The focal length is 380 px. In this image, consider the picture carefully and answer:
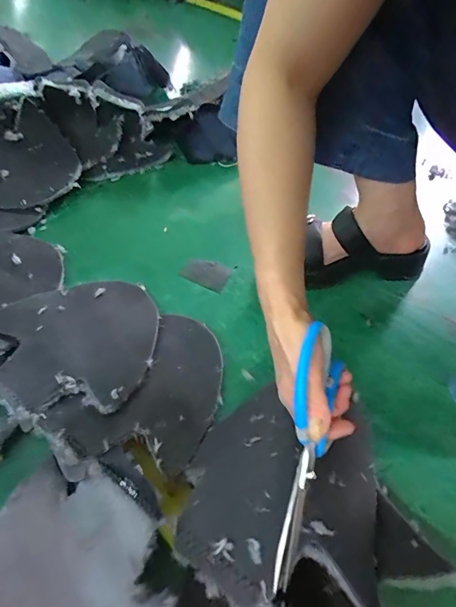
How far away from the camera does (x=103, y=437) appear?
380 millimetres

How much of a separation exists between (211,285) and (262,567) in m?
0.358

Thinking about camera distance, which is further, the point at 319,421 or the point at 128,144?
the point at 128,144

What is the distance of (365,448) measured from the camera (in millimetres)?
408

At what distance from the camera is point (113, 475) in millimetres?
355

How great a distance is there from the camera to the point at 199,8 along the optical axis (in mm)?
1158

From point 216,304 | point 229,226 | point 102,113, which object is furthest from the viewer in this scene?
point 102,113

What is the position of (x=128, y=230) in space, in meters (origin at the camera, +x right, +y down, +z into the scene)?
(-0.163, -0.120, 0.617)

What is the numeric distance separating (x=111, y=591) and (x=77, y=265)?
0.411 meters

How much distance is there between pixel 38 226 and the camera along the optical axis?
0.618 metres

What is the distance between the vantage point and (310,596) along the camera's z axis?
29.6cm

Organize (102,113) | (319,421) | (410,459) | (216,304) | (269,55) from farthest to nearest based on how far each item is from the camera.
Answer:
(102,113), (216,304), (410,459), (269,55), (319,421)

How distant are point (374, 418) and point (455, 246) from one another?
1.086 ft

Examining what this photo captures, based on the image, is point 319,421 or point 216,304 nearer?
point 319,421

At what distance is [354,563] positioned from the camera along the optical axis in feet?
1.033

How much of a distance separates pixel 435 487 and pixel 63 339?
453mm

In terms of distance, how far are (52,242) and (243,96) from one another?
399mm

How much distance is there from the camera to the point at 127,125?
701mm

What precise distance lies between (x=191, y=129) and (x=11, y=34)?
2.538 ft

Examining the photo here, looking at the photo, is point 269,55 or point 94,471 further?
point 94,471

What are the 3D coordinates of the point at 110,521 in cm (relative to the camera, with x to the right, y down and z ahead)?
(-10.6, 19.7, 33.9)

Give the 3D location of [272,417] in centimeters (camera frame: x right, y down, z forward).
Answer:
(4.4, 11.3, 37.0)

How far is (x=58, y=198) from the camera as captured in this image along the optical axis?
0.644 metres
